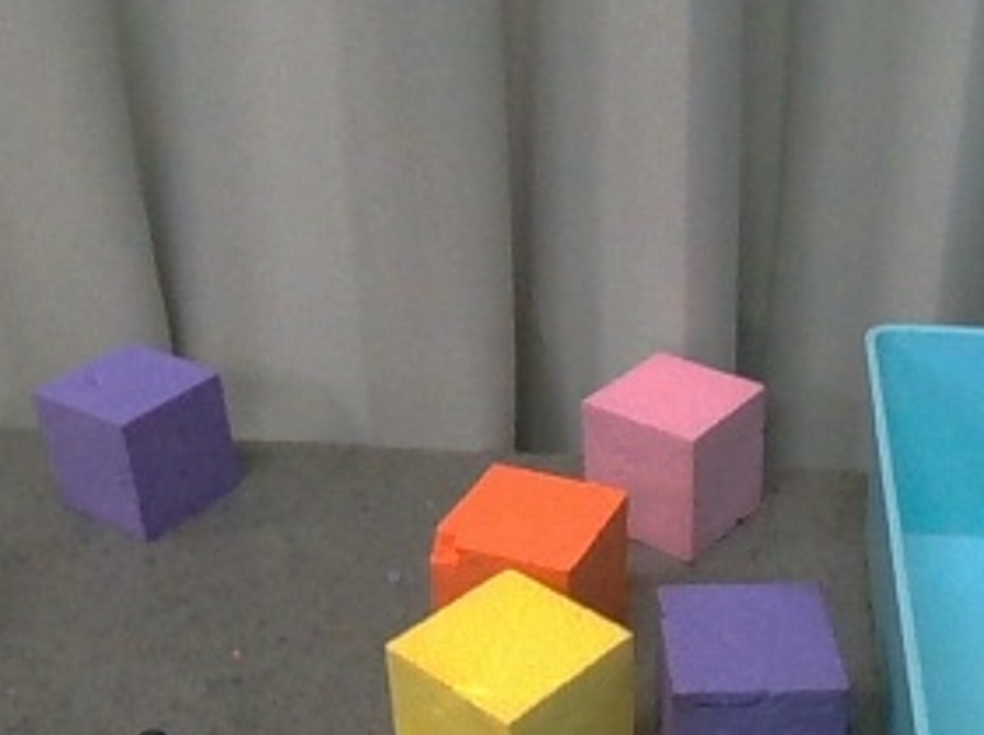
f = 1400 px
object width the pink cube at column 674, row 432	8.0 cm.
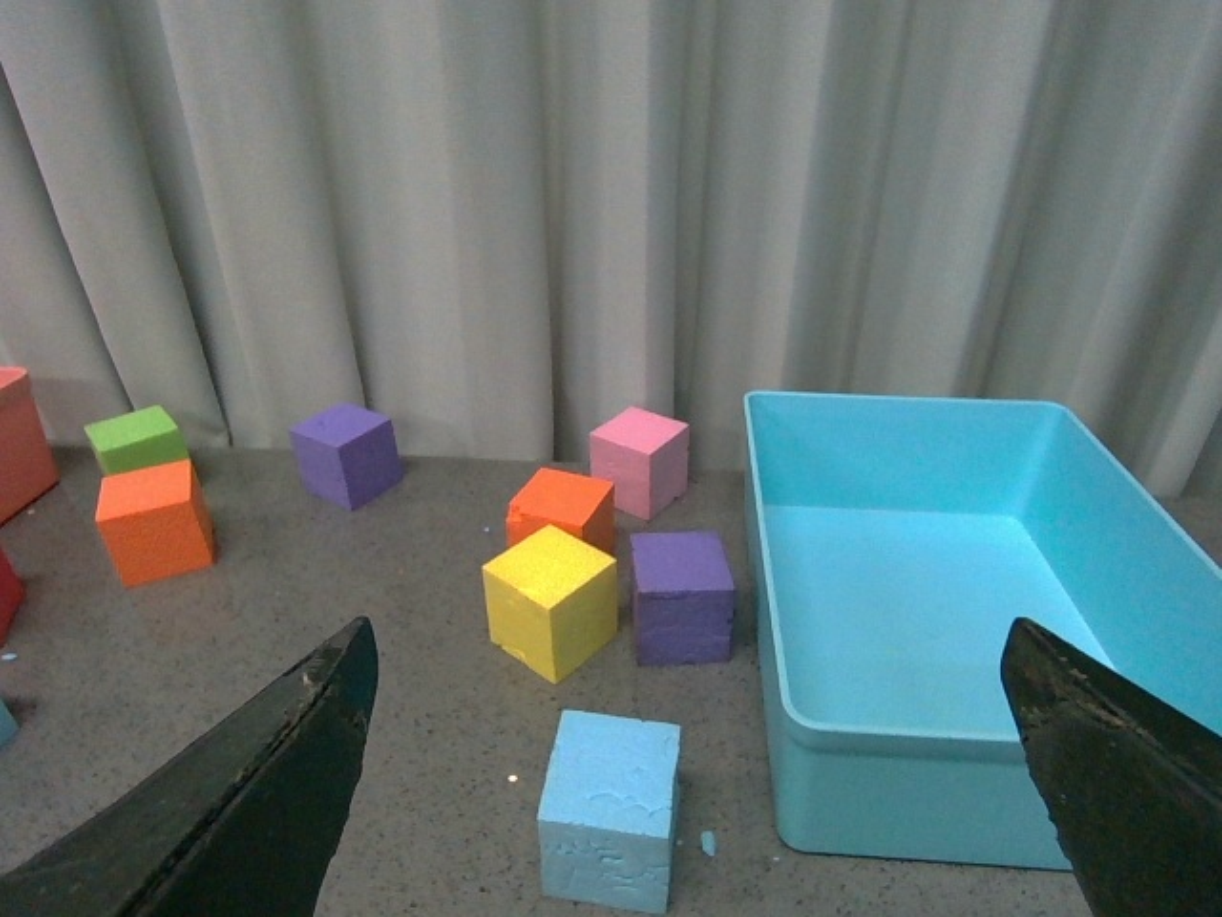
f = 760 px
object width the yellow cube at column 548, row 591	9.2 cm.
